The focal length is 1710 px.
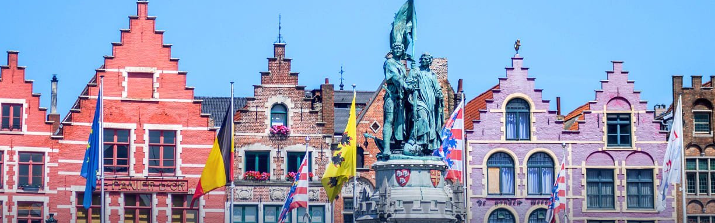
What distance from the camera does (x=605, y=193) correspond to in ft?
200

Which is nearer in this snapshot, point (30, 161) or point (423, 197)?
point (423, 197)

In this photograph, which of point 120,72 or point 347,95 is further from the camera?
point 347,95

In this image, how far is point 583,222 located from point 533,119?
4078 mm

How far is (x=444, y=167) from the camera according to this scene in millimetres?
41443

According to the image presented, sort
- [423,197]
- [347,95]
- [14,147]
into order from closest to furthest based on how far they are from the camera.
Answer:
[423,197] → [14,147] → [347,95]

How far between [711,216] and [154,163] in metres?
19.8

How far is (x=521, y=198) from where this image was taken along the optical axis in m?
60.1

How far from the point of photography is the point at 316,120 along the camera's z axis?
6009 cm

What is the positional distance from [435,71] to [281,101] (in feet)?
19.9

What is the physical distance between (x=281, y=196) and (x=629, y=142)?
12.6 metres

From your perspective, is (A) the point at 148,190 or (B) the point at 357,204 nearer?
(B) the point at 357,204

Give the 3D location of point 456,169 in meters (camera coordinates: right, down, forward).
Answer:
(3.25, 1.91, 55.92)

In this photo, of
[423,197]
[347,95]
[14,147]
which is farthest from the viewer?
[347,95]

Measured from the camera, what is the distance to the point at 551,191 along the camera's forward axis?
60.4 m

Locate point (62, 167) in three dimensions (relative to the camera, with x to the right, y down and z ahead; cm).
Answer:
(-998, 189, 5830)

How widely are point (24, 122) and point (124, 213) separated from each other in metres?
4.58

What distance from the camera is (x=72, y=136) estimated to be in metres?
58.6

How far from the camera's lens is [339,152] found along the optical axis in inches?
2139

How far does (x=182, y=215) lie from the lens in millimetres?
59086

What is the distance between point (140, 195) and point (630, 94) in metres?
17.7

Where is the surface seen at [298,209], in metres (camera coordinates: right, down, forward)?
(-2.03, 3.42, 59.58)

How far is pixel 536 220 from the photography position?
6024 centimetres
